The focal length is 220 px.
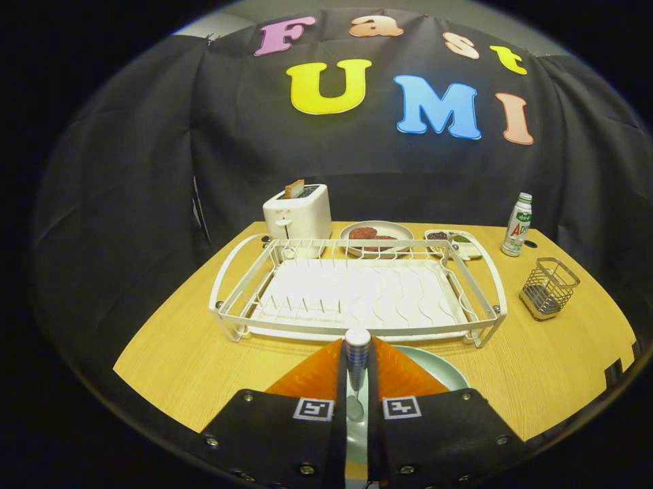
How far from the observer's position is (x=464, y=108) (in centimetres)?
58.9

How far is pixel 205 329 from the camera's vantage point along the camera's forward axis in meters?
0.311

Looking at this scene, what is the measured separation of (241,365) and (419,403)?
0.271 metres

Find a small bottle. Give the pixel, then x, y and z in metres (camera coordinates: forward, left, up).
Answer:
(517, 225), at (0.413, -0.483, 0.065)

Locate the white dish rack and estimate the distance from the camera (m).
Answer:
[354,292], 0.383 m

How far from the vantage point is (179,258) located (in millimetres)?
750

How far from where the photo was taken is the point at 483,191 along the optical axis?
2.370 ft

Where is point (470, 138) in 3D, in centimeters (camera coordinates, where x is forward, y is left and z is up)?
(64.3, -53.8, 49.4)

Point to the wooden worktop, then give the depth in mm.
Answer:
(204,353), 263 mm

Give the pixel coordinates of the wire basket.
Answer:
(549, 288)

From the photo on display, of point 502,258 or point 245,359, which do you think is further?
point 502,258

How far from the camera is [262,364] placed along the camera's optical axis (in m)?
0.249

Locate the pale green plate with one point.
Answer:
[442,370]

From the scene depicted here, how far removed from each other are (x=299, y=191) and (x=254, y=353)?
43.6 centimetres

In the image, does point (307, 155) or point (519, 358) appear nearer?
point (519, 358)

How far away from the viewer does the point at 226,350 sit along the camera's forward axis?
0.270m

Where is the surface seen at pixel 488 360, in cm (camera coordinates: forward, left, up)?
(20.0, -21.0, -18.0)

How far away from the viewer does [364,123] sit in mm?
677

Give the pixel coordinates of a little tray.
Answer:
(456,238)

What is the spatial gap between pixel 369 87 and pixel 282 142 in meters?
0.401

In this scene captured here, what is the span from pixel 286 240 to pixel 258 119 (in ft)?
1.926

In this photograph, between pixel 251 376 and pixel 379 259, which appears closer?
pixel 251 376

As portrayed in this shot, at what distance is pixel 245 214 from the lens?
33.63 inches
